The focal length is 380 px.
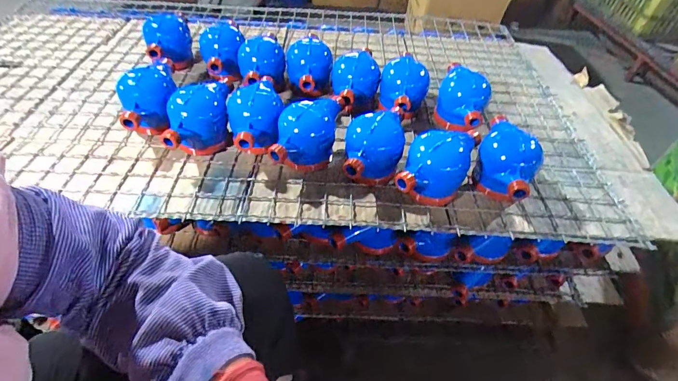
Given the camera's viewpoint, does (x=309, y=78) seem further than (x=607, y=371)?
No

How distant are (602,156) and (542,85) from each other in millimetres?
257

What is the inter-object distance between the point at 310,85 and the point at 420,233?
0.334 meters

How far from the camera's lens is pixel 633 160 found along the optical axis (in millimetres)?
667

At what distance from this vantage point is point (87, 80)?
675mm

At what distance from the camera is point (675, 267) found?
71.7 cm

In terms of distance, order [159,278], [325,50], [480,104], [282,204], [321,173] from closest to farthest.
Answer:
[159,278] → [282,204] → [321,173] → [480,104] → [325,50]

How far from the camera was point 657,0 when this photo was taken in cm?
186.7

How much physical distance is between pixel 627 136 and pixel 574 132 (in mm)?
112

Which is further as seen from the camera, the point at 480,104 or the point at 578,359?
the point at 578,359

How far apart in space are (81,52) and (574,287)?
1.050 meters

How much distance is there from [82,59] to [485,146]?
770 millimetres

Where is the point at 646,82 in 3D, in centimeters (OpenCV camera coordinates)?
(155.6, -54.5, 191.0)

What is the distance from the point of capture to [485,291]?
67.0 cm

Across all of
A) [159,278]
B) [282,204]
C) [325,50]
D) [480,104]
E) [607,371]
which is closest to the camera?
[159,278]

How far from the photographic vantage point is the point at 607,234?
53.0 centimetres

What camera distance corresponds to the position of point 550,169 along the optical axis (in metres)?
0.620

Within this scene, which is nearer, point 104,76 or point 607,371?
point 104,76

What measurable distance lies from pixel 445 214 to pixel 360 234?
0.399 ft

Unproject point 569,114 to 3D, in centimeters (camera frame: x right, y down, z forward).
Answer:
(46.3, -15.4, 76.0)

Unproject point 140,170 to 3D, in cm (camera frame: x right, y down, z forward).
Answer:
(-28.4, -2.9, 54.0)

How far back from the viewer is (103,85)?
0.666m

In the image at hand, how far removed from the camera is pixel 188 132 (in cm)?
52.9
